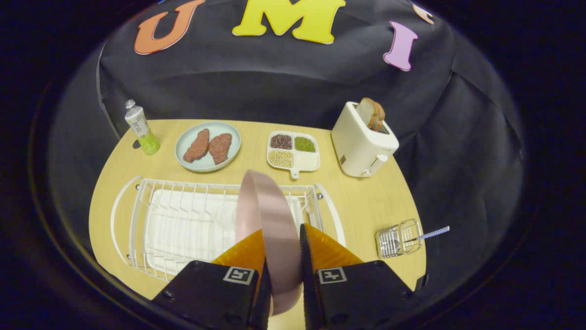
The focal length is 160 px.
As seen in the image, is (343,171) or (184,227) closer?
(184,227)

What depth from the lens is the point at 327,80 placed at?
1.720 feet

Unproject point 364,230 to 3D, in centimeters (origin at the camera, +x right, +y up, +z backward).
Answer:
(19.7, -20.6, -37.0)

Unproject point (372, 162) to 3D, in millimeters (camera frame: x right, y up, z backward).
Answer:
(224, 8, -410)

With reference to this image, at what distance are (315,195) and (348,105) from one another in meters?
0.35

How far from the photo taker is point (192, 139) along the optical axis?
453 mm

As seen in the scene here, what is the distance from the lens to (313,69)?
0.48m

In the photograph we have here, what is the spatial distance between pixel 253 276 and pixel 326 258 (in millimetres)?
49

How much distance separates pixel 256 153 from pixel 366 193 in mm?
370

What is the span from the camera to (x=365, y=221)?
38.9 centimetres

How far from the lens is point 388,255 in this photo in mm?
290

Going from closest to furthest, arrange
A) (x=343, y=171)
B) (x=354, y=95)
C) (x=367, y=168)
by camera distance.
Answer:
(x=367, y=168)
(x=343, y=171)
(x=354, y=95)

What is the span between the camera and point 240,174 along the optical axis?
42.0cm

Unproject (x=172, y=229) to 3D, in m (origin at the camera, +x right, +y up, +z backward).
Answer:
(-0.281, -0.174, -0.262)

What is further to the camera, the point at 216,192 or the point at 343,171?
the point at 343,171

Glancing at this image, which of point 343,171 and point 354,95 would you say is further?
point 354,95

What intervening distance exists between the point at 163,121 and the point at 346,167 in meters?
0.78

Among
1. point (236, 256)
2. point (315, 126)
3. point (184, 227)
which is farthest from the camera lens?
point (315, 126)

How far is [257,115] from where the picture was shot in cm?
63.3

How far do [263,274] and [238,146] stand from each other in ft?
1.38

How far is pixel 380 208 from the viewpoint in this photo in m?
0.42

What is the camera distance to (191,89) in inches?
18.09

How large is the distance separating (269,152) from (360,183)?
304 mm
